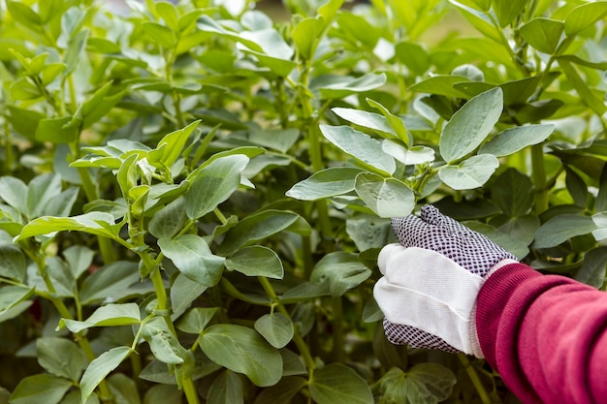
Estimate how far from the lens the oval leaf seen at [470, 125] is.
[A] 44.9 centimetres [B] 77.7 centimetres [C] 134.5 centimetres
B
How far is the young leaf seen at [242, 353] from me, looking through this camera?
[A] 81.7 centimetres [B] 46.9 centimetres
A
Q: distance between the young leaf seen at [242, 353] and the oval leaf seen at [470, 125]?
[A] 15.9 centimetres [B] 25.8 centimetres [C] 9.8 centimetres
B
Could you check if the green stem seen at [296, 332] is closer to the camera than 65 centimetres?
[A] Yes [B] No
B
So how far away from us is the green leaf seen at [72, 224] in this picture?
[A] 74.1 centimetres [B] 107.0 centimetres
A
Looking at this photo, what's the depth of the white garden glove?
[A] 28.0 centimetres [B] 124.8 centimetres [C] 75.8 centimetres [D] 46.1 centimetres
C
What distance separates pixel [587, 325] from the green stem seen at [296, 332]?
[A] 12.8 centimetres [B] 19.7 centimetres [C] 30.5 centimetres
C
Can you measure the white garden glove seen at [434, 281] to the green leaf seen at [72, 224]?
[A] 52.9 centimetres [B] 102.2 centimetres [C] 27.4 centimetres [D] 14.2 centimetres
C
